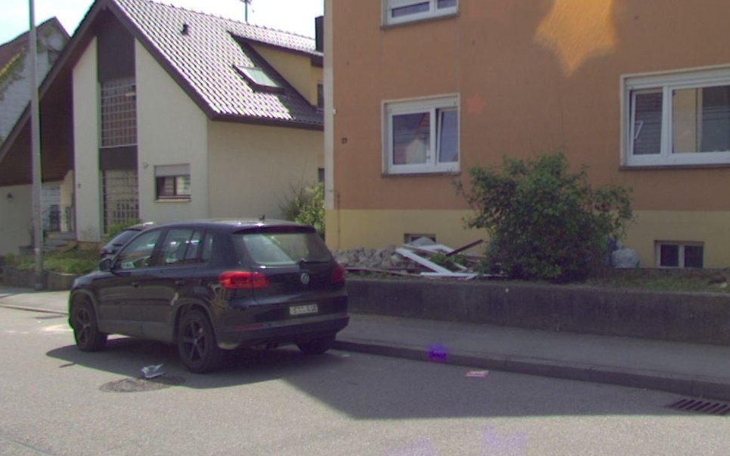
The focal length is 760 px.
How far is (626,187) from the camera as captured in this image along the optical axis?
11604mm

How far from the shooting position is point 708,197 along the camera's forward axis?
1077 centimetres

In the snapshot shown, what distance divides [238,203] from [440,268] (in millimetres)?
11313

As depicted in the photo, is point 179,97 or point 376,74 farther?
point 179,97

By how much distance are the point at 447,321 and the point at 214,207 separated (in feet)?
40.4

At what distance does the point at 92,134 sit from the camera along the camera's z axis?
82.8 ft

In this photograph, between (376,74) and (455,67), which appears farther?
(376,74)

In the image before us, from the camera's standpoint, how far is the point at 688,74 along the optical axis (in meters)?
11.0

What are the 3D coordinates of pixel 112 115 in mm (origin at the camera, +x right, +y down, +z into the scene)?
(-7792, -3446, 24685)

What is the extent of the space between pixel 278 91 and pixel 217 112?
3.42 meters

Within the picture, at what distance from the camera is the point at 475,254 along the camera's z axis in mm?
13137

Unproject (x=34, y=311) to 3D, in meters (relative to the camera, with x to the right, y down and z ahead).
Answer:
(-6.65, 1.66, 16.30)

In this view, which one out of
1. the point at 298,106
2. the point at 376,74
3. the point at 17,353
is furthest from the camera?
the point at 298,106

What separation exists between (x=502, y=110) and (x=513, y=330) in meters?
4.99

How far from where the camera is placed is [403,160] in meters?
14.9

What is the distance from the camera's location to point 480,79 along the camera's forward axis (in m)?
13.4

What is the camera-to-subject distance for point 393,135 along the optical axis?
49.3ft

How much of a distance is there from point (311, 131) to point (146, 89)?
4828 mm

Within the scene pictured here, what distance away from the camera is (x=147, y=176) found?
904 inches

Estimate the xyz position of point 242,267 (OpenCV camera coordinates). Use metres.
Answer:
(-1.26, 0.39, 8.11)

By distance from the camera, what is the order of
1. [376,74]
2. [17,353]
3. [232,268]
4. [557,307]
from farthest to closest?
1. [376,74]
2. [17,353]
3. [557,307]
4. [232,268]

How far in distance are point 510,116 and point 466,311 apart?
4.34 m

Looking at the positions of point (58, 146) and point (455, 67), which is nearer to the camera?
point (455, 67)
